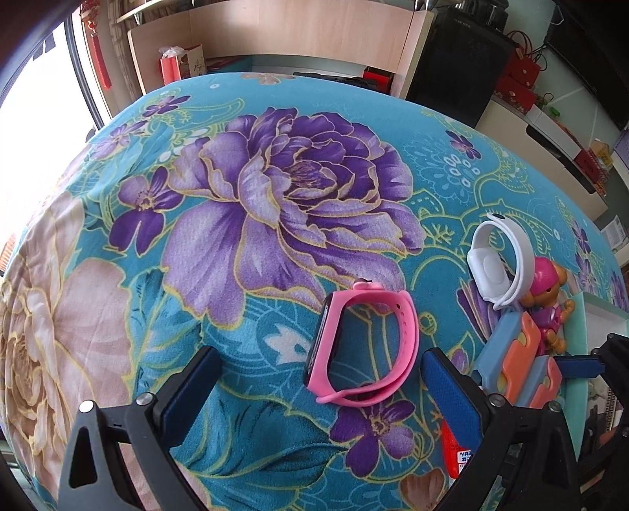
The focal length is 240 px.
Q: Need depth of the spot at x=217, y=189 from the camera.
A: 5.9 inches
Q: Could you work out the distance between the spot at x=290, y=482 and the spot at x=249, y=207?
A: 6.2 inches
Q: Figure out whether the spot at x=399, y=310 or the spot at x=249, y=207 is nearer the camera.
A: the spot at x=399, y=310
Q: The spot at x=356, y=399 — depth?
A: 3.9 inches
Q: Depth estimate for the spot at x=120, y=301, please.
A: 4.3 inches
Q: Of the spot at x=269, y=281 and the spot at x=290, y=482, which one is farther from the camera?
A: the spot at x=269, y=281
